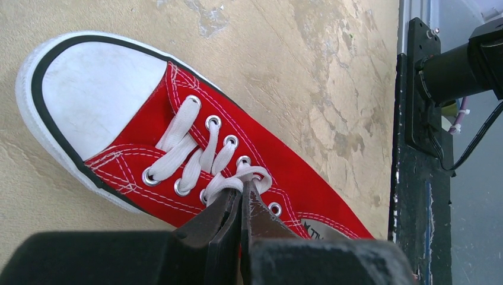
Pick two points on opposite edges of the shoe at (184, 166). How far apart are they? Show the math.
Actual size ≈ 7.9 cm
Edges: (150, 214), (232, 102)
Apparent size = √((232 - 150)² + (214 - 102)²) = 139 px
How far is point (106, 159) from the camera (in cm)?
11.4
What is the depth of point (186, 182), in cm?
12.8
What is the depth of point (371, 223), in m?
0.263
